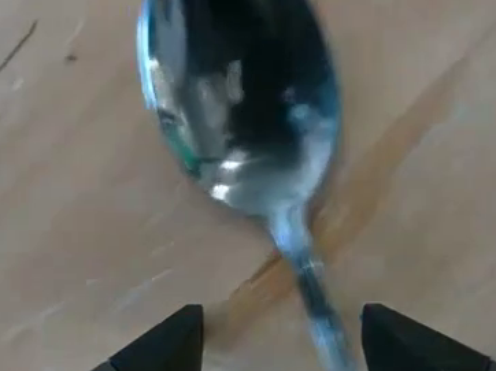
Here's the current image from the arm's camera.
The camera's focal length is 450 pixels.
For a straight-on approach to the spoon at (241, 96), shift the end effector 1.0 cm left and 5.3 cm up.
